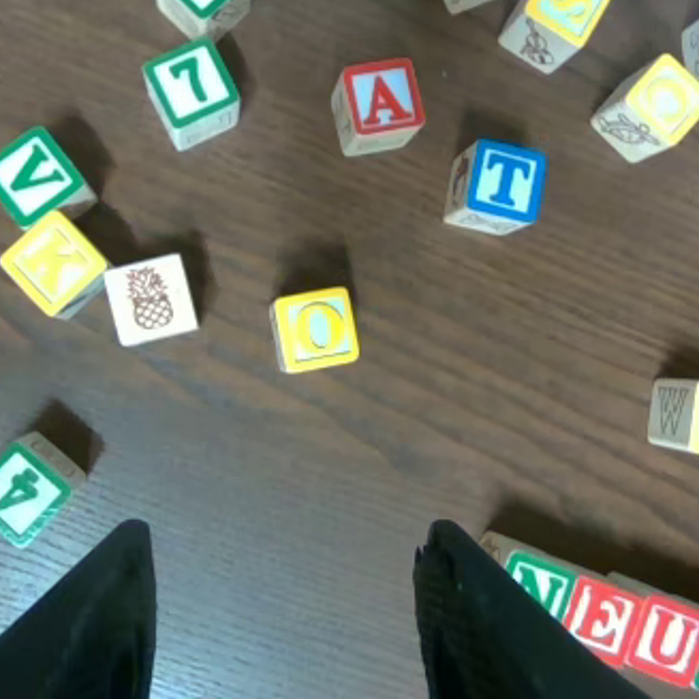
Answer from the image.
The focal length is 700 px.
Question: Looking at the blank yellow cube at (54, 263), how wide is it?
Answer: about 3.4 cm

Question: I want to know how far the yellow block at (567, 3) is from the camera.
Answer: about 28.9 cm

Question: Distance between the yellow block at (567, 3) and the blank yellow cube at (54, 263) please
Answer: about 23.6 cm

